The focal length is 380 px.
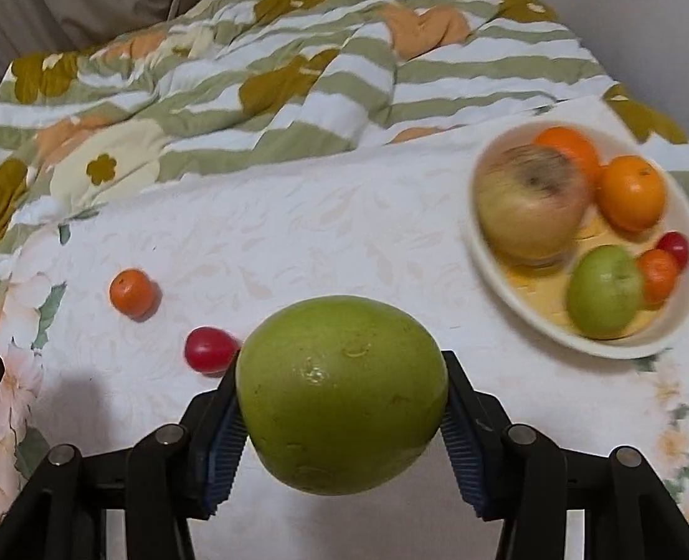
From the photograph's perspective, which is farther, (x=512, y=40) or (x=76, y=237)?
(x=512, y=40)

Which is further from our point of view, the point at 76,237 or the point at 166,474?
the point at 76,237

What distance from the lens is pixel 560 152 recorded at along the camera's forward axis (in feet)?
0.645

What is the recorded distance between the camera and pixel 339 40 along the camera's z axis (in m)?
0.702

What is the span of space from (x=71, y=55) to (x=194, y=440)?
3.744 feet

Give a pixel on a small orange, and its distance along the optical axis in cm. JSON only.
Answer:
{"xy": [133, 292], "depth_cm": 24.5}

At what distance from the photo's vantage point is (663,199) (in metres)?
0.200

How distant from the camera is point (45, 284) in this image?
29.4cm

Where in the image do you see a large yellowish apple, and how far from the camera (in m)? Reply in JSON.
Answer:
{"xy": [529, 207], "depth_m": 0.190}

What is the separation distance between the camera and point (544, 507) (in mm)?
52

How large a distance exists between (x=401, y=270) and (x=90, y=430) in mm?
259

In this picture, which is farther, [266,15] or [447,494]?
[266,15]

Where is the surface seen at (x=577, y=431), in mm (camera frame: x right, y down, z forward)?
(141, 94, 188)

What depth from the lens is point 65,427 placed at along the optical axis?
0.741ft

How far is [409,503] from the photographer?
18.6 centimetres

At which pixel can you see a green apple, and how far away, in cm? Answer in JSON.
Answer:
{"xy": [342, 393], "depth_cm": 7.7}

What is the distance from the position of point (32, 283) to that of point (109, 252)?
0.113m

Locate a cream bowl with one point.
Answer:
[671, 310]

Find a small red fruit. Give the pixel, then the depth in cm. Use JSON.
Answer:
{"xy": [208, 350], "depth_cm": 22.1}

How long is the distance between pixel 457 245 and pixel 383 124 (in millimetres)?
400

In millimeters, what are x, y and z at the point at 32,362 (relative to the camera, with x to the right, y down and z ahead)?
(-283, 79, 255)

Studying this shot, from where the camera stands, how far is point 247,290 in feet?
0.860
